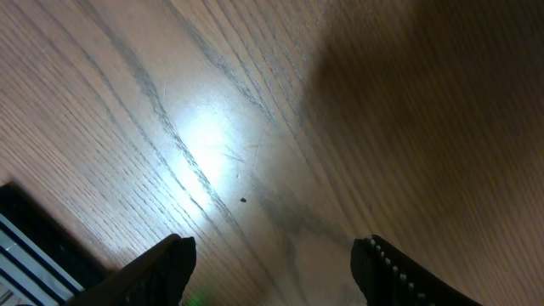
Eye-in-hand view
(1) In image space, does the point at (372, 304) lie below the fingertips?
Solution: yes
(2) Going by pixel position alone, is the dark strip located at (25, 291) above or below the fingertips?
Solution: below
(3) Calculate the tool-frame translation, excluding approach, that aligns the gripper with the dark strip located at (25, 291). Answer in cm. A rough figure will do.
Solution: left 21 / down 14
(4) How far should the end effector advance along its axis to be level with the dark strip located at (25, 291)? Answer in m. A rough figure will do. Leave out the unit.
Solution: 0.09
